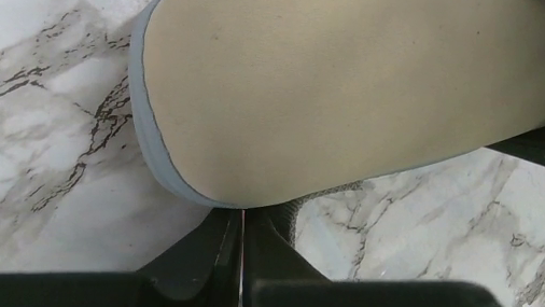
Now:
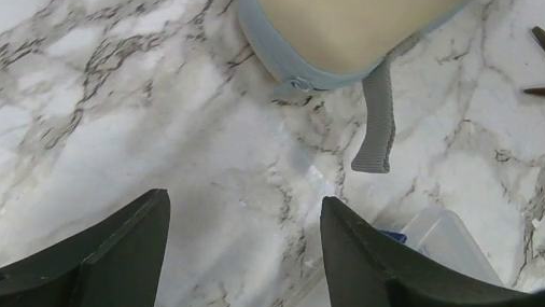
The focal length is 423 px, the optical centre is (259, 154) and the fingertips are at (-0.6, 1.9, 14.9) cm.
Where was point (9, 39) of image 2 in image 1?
out of view
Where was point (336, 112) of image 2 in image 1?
[371, 186]
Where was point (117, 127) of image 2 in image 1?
[126, 189]
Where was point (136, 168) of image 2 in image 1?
[140, 239]
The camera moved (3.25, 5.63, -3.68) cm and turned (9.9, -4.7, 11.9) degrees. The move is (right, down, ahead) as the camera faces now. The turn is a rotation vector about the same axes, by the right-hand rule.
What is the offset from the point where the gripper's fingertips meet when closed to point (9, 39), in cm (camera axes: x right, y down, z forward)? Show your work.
Match in image 1: out of view, so can't triangulate
Depth by eye ≈ 16.7 cm
Right of the camera = (x − centre x) × depth / focal length = (9 − 259) × 16.7 / 423 = -9.9 cm
Down from the camera = (y − centre y) × depth / focal length = (39 − 154) × 16.7 / 423 = -4.5 cm
From the fingertips = (right, down, depth) − fingertips = (-9.9, -4.5, 16.7) − (-0.6, 1.9, 14.9) = (-9.3, -6.4, 1.8) cm
Between the fingers? no
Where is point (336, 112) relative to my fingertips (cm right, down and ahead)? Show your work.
Match in image 1: (371, 186)
Lens distortion: small
Without the rotation = (371, 186) rotated by (-9.9, 4.7, -11.9) degrees = (424, 233)
Parallax in y = 233 − 112 = 121 px
Pixels from centre = 233 − 154 = 79 px
Depth = (focal length × move down − pixels from centre × move ahead) / parallax = (423 × 5.63 − 79 × (-3.68)) / 121 = (2381.49 − (-290.72)) / 121 = 2672.21 / 121 = 22.1 cm
Right of the camera = (x − centre x) × depth / focal length = (336 − 259) × 22.1 / 423 = 4.0 cm
Down from the camera = (y − centre y) × depth / focal length = (112 − 154) × 22.1 / 423 = -2.2 cm
From the fingertips = (right, down, depth) − fingertips = (4.0, -2.2, 22.1) − (-0.6, 1.9, 14.9) = (4.6, -4.1, 7.2) cm
Between the fingers? no
